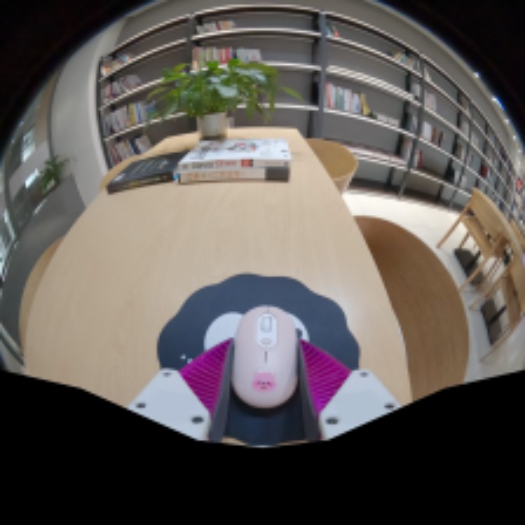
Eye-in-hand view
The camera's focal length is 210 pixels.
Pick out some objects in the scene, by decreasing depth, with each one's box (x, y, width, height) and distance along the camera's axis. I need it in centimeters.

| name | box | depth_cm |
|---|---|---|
| wooden chair | [307, 138, 52, 54] | 74.3 |
| black book | [105, 150, 83, 45] | 46.4 |
| book | [178, 138, 113, 33] | 43.6 |
| book | [178, 166, 113, 19] | 42.8 |
| wooden table | [26, 129, 386, 276] | 28.4 |
| black mouse pad | [157, 274, 202, 171] | 20.2 |

